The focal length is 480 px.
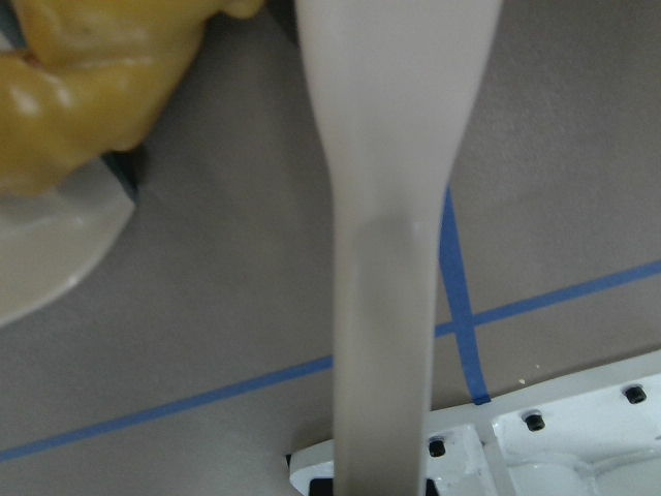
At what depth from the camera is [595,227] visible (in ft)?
0.67

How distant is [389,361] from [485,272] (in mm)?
112

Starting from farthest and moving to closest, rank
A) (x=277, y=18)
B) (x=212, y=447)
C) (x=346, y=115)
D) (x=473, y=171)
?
(x=212, y=447)
(x=473, y=171)
(x=277, y=18)
(x=346, y=115)

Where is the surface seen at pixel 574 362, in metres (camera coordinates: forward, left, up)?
(0.276, -0.141, -0.067)

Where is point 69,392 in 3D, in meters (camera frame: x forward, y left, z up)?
(0.241, 0.132, -0.074)

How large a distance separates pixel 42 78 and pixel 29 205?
6.2 centimetres

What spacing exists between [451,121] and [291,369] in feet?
0.57

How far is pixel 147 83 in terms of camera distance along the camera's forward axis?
0.12 metres

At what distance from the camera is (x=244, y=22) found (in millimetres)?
134

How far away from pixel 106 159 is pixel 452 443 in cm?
25.6

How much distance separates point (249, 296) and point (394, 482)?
4.26 inches

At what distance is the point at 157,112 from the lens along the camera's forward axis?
0.418ft

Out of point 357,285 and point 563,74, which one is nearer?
point 357,285

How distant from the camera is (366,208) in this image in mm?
111

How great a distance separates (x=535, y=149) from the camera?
0.17 m

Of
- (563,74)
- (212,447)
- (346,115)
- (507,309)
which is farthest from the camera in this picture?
(212,447)

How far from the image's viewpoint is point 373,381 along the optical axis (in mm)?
120

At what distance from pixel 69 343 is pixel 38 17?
15.7cm

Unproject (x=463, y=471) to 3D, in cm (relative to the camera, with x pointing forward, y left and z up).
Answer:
(32.2, -8.9, -15.2)

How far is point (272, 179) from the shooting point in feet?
0.56

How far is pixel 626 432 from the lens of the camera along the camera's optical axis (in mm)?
320

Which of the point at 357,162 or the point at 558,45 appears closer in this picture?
the point at 357,162

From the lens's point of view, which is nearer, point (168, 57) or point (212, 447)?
point (168, 57)
